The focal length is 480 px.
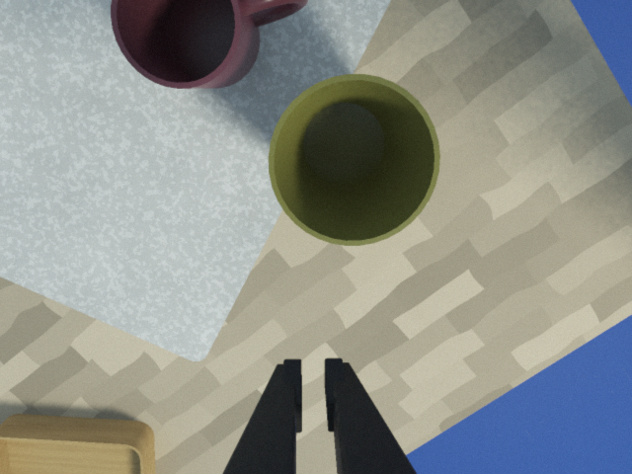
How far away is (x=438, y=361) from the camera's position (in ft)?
1.312

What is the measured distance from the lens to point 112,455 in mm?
424

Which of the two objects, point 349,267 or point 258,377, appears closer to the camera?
point 349,267

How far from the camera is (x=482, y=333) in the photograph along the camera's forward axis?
392 millimetres

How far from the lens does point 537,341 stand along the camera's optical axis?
1.294ft

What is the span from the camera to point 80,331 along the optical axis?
0.391m

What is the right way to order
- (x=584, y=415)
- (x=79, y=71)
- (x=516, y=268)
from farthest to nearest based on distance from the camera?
1. (x=584, y=415)
2. (x=516, y=268)
3. (x=79, y=71)

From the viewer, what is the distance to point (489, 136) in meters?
0.345

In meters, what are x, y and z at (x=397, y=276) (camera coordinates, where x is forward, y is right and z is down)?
(0.377, 0.064, 0.031)

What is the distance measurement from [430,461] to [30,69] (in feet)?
4.397

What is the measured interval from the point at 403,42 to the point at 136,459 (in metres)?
0.409

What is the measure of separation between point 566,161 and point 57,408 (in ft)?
1.506

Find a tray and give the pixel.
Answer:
(74,454)

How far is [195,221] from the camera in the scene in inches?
14.24

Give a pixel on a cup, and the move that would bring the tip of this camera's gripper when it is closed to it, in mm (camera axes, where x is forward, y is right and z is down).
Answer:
(354, 159), offset (186, 28, -100)

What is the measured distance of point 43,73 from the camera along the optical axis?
0.330 m

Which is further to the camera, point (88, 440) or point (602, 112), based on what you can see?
point (88, 440)

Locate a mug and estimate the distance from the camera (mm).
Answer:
(195, 38), 320 mm

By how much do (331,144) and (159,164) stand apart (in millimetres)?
126

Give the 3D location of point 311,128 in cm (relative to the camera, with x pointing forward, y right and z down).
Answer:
(33.7, -0.3, -7.6)
